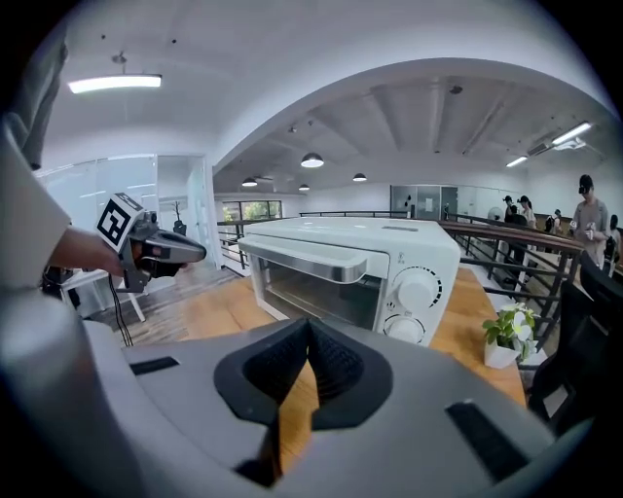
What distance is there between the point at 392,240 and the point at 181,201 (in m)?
5.337

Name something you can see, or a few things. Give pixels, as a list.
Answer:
- small potted plant (507,335)

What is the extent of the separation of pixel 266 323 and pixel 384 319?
1.087ft

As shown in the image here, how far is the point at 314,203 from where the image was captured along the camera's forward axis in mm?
6133

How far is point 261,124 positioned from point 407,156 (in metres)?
5.088

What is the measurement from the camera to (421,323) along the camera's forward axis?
13.9cm

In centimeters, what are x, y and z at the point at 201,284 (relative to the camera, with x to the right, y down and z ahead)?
(-194.7, 68.6, 220.4)

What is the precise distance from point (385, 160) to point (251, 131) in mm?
4902

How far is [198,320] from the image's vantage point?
0.369m

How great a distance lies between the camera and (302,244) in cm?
24.1

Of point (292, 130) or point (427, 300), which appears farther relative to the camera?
point (292, 130)

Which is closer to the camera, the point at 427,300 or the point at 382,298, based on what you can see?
the point at 427,300

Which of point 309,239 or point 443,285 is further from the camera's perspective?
point 309,239

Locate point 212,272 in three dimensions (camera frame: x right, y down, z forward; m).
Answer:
(-2.087, 0.568, 2.723)

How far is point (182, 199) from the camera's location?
3.452 m

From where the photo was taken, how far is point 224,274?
104.02 inches

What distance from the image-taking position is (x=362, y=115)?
2.729m

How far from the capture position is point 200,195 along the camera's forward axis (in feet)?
8.958
